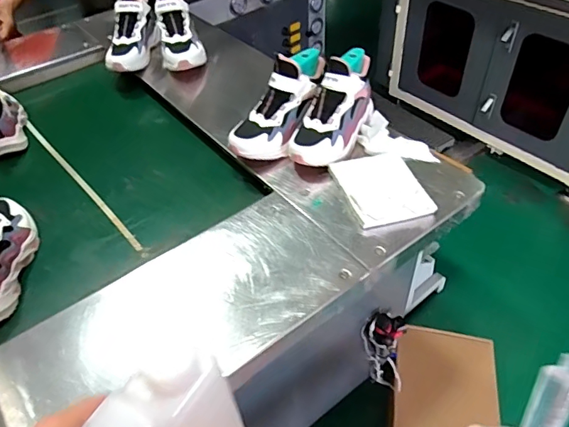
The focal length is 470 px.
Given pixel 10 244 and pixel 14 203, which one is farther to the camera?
pixel 14 203

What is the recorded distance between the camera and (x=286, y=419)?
44.12 inches

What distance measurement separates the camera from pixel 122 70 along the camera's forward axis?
110.7 cm

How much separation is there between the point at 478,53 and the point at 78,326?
5.662 ft

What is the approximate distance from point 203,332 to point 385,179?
39.7 cm

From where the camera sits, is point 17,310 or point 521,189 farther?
point 521,189

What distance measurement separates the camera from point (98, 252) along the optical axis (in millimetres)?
789

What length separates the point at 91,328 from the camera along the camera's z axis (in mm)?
661

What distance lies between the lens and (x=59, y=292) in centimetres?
73.3

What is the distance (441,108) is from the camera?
2.080 m

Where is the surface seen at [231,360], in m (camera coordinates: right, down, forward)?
(-0.070, 0.193, 0.614)

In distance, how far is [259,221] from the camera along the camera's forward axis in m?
0.776

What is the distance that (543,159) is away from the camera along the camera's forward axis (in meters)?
1.783

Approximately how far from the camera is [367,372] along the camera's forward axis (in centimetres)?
125.0

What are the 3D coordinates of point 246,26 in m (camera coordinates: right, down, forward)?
(-0.149, -0.732, 1.832)

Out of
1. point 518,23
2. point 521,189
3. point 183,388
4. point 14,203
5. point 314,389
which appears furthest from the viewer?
point 521,189

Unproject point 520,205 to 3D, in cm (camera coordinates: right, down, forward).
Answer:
(92.9, -3.3, 183.8)

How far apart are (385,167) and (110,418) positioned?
0.613 m

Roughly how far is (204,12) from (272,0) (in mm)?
327

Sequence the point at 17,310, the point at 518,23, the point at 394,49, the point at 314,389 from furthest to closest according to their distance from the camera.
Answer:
1. the point at 394,49
2. the point at 518,23
3. the point at 314,389
4. the point at 17,310

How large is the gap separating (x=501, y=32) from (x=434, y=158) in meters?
1.124

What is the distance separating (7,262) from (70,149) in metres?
0.533

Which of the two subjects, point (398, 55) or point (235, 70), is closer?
point (235, 70)
